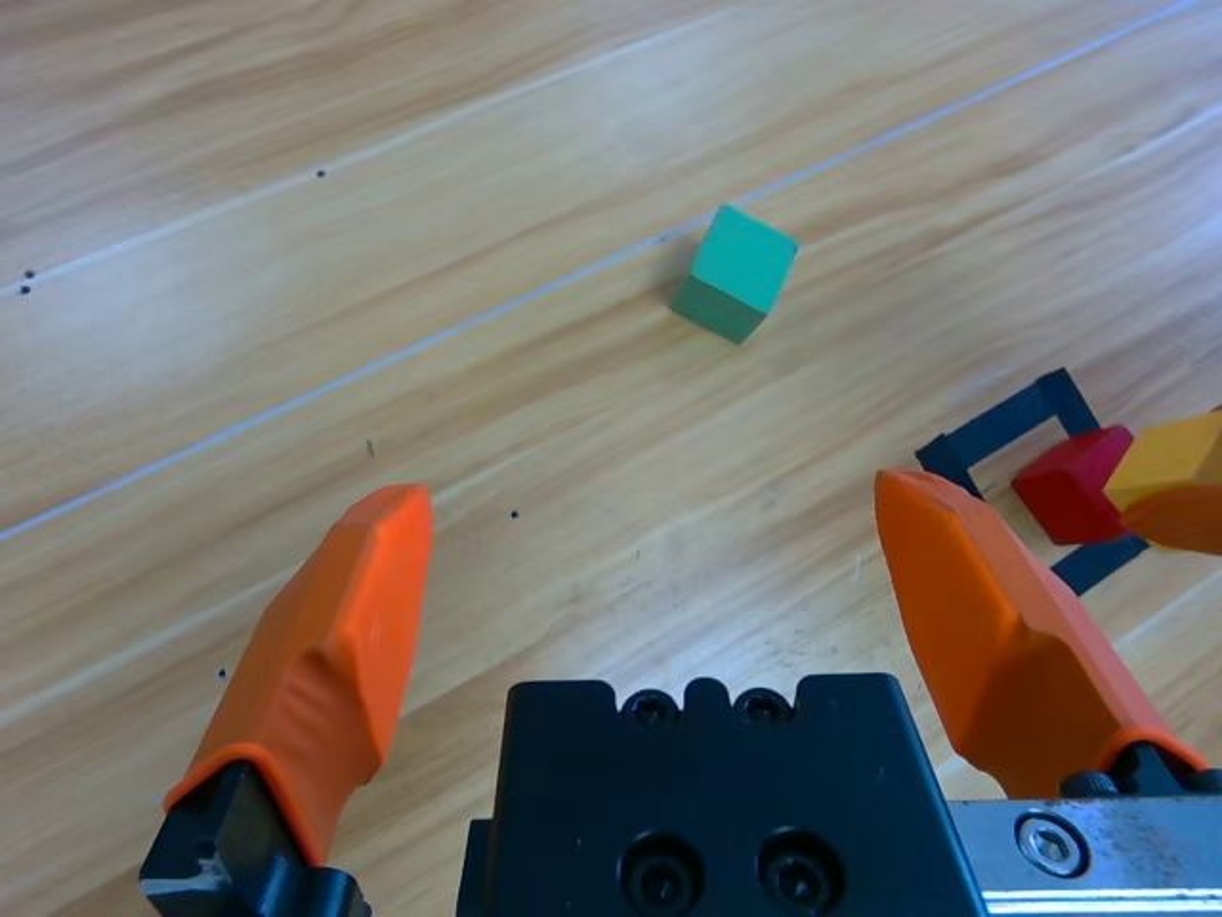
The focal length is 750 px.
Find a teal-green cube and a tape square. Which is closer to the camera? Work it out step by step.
Teal-green cube: at (736, 274), depth: about 33.1 cm
Tape square: at (993, 446), depth: about 38.0 cm
Compare the depths: 33.1 < 38.0
Closer to the camera: teal-green cube
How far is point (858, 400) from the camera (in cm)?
37.3
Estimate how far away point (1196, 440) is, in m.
0.296
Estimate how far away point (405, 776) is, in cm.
31.0
